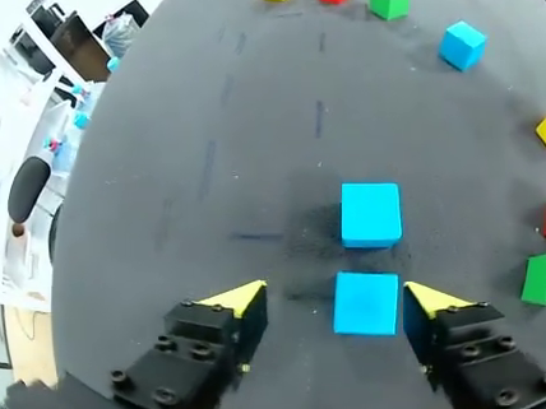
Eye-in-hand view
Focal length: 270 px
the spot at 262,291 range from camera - 109 mm
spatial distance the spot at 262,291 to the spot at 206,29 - 304 mm
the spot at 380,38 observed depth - 199 mm
